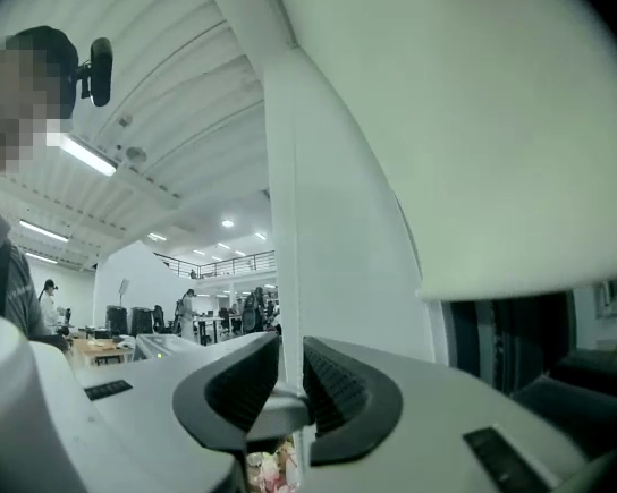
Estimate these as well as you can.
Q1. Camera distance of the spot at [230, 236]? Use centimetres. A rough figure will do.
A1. About 357 centimetres from the camera.

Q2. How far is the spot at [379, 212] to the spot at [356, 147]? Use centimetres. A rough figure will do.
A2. approx 15 centimetres

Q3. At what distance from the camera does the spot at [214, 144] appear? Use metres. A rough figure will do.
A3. 1.40 metres.

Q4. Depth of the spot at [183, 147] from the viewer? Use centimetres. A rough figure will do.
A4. It's roughly 131 centimetres from the lens.

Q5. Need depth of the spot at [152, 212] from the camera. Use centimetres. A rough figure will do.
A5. 199 centimetres or so.

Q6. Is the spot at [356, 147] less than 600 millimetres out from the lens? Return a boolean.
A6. True

